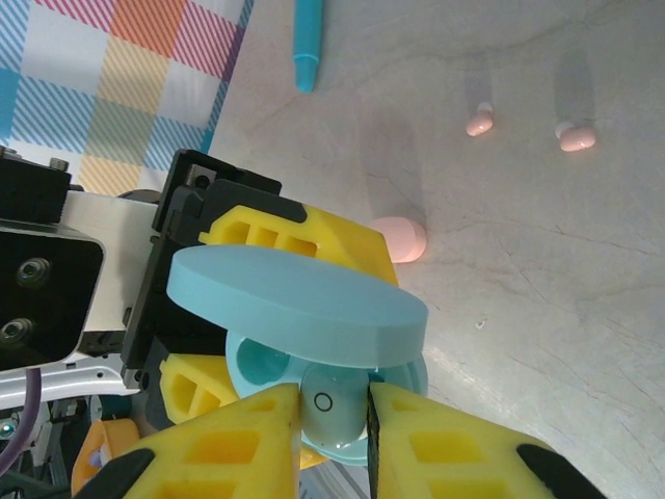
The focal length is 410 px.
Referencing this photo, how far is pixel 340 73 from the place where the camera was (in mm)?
460

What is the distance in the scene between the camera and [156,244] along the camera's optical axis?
0.486 feet

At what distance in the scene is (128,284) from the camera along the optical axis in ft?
0.523

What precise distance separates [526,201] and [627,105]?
0.085 m

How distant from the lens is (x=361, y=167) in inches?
16.88

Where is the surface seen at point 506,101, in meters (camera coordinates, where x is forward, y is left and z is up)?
(0.323, -0.143, 0.119)

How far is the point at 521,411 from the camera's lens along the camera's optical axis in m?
0.300

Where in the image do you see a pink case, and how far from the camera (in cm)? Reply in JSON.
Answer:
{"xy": [402, 237], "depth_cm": 35.5}

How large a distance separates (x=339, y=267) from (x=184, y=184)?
9.2 cm

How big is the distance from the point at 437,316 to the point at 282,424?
303mm

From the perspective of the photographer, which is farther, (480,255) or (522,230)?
(480,255)

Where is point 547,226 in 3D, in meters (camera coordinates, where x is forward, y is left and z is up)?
(0.296, -0.160, 0.018)

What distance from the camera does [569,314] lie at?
282mm

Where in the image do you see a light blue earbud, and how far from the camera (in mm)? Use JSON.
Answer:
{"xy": [333, 406], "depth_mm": 84}

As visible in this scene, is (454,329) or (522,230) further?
(454,329)

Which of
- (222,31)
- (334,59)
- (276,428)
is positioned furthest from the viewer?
(222,31)

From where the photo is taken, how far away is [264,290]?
74mm

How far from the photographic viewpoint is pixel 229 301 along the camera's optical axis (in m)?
0.074

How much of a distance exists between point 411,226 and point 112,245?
252 millimetres
